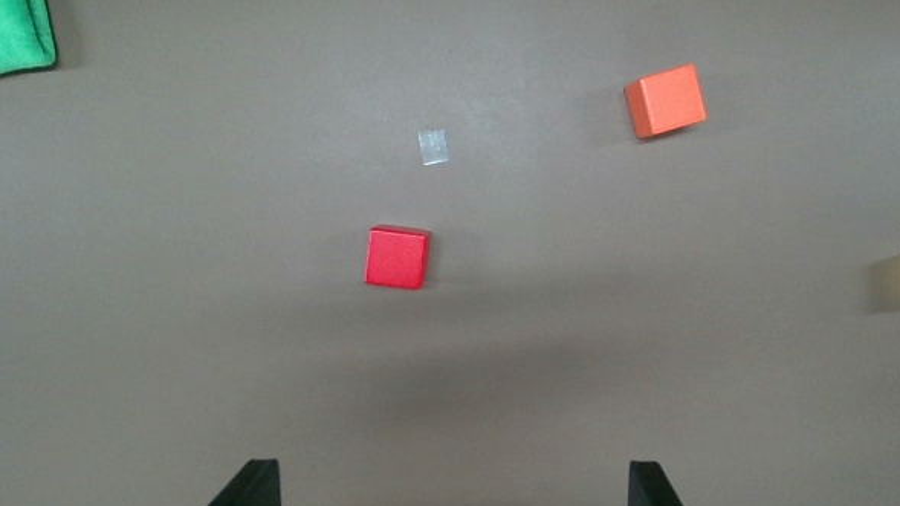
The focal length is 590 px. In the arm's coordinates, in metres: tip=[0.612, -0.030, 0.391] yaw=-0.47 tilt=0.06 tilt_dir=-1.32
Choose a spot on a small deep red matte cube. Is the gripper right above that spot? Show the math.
Small deep red matte cube: pixel (394, 248)
Spot straight below the gripper: (465, 260)
Gap right in the picture ≈ -0.059 m
Gap up in the picture ≈ 0.019 m
Picture right, in the arm's axes = (cos(yaw), sin(yaw)) = (cos(-0.47), sin(-0.47)) = (0.892, -0.453)
Picture up, in the arm's axes = (-sin(yaw), cos(yaw)) = (0.453, 0.892)
Move = gap right × picture right + gap up × picture up = -0.059 × (0.892, -0.453) + 0.019 × (0.453, 0.892) = (-0.044, 0.044) m
Goal = tip + move = (0.612, -0.030) + (-0.044, 0.044) = (0.568, 0.014) m
Length of the move = √((-0.044)² + 0.044²) = 0.062 m
Lined up (within 0.02 m)? 0.062 ≥ 0.02, so no
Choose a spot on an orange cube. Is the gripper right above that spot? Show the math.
Orange cube: pixel (663, 100)
Spot straight below the gripper: (465, 260)
Gap right in the picture ≈ 0.174 m
Gap up in the picture ≈ 0.141 m
Picture right, in the arm's axes = (cos(yaw), sin(yaw)) = (cos(-0.47), sin(-0.47)) = (0.892, -0.453)
Picture up, in the arm's axes = (-sin(yaw), cos(yaw)) = (0.453, 0.892)
Move = gap right × picture right + gap up × picture up = 0.174 × (0.892, -0.453) + 0.141 × (0.453, 0.892) = (0.219, 0.047) m
Goal = tip + move = (0.612, -0.030) + (0.219, 0.047) = (0.831, 0.017) m
Length of the move = √(0.219² + 0.047²) = 0.224 m
Lined up (within 0.02 m)? 0.224 ≥ 0.02, so no
